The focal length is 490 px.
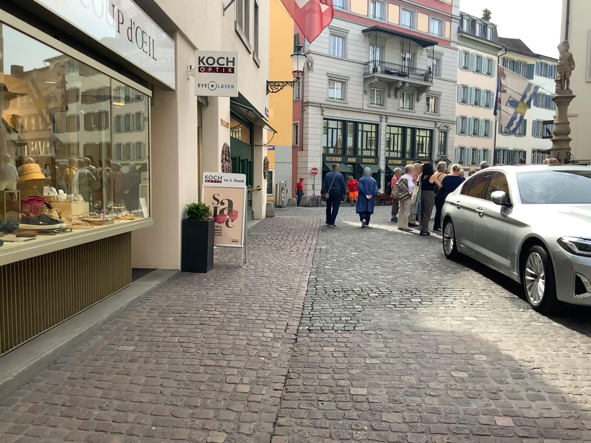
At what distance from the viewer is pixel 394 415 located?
9.00 feet

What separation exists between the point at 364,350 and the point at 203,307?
184 centimetres

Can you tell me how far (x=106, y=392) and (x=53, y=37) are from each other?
254cm

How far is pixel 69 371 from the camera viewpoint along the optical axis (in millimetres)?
3277

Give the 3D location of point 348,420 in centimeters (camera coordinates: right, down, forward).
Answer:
(32, 110, 273)

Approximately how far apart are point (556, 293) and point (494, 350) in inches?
45.6

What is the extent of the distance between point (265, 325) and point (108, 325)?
4.44ft

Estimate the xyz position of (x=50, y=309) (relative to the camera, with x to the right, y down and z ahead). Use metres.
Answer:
(-1.84, 0.67, 3.77)

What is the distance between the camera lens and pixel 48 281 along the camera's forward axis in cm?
367

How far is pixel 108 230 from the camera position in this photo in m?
4.22

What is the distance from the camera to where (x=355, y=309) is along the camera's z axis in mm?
4844

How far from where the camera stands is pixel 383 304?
4.96m

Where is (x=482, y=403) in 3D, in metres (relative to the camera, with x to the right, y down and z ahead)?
(1.10, 1.05, 2.82)

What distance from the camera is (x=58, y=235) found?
3582 mm

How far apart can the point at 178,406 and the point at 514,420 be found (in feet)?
6.13

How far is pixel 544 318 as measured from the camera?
4418mm

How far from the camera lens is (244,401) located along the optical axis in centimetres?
295
